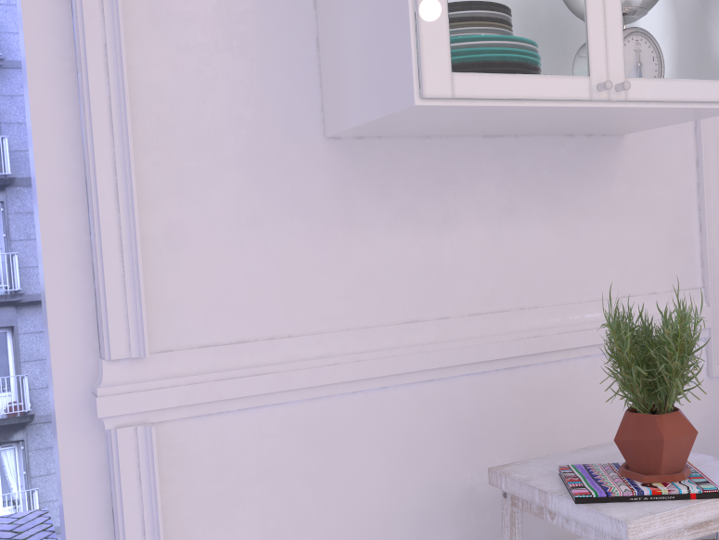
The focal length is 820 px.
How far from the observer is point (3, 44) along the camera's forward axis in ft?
14.8

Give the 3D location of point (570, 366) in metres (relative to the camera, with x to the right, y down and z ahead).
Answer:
(0.51, 0.23, 2.01)

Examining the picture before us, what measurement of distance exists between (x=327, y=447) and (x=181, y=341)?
0.39 metres

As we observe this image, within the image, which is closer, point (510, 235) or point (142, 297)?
point (142, 297)

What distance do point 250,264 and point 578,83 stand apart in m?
0.72

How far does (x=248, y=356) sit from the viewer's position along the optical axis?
165cm

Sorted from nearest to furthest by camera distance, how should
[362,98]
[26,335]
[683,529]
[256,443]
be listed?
[683,529] < [362,98] < [256,443] < [26,335]

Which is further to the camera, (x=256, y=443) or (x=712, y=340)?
(x=712, y=340)

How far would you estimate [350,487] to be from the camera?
69.1 inches

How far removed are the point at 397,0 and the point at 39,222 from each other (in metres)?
0.77

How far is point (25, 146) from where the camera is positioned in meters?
4.57

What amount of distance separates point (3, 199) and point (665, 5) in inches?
153

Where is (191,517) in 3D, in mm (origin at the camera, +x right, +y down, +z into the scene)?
(-329, 485, 1609)

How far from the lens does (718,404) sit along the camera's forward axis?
7.30ft

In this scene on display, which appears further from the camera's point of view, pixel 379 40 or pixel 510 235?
pixel 510 235

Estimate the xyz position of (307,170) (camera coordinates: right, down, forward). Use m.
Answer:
(-0.11, -0.21, 1.71)

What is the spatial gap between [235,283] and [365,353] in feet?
1.04

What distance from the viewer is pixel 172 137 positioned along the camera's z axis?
1587mm

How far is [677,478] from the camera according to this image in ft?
4.78

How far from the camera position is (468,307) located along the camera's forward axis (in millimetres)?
1880

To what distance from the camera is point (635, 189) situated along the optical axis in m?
2.09

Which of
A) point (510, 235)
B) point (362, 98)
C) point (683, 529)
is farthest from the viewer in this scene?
point (510, 235)

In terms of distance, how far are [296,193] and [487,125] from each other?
0.42 m
